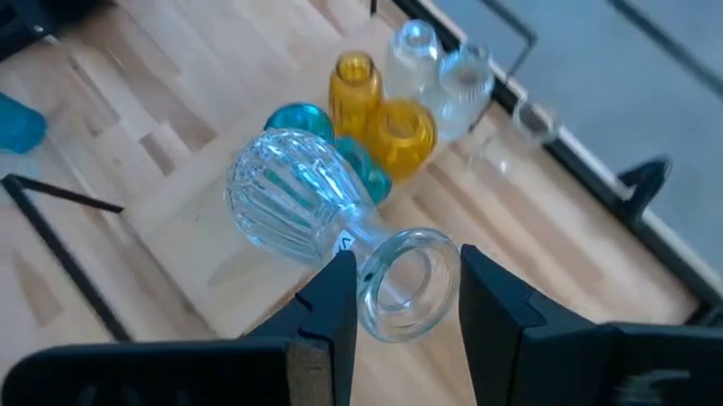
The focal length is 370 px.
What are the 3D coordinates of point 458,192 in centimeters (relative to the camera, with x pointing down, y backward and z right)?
(-1.4, -47.5, 11.5)

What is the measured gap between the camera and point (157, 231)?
0.410 metres

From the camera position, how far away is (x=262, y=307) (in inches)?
15.46

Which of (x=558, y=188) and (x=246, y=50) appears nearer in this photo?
(x=558, y=188)

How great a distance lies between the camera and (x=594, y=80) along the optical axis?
1484 millimetres

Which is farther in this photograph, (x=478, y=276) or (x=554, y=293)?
(x=554, y=293)

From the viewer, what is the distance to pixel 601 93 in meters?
1.471

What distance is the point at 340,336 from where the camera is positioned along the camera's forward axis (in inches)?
2.84

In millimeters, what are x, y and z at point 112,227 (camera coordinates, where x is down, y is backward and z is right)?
(30, -455, -323)

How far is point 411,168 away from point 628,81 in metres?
1.580

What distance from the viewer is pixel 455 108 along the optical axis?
0.372 meters

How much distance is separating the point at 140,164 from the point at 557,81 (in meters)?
1.528

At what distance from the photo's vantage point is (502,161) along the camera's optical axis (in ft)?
1.594

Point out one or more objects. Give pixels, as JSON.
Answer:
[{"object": "clear glass vase", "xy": [287, 203]}]

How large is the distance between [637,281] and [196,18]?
0.699 m

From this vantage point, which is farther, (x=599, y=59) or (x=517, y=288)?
(x=599, y=59)

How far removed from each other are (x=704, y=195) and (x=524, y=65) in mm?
841

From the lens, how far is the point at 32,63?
507 mm
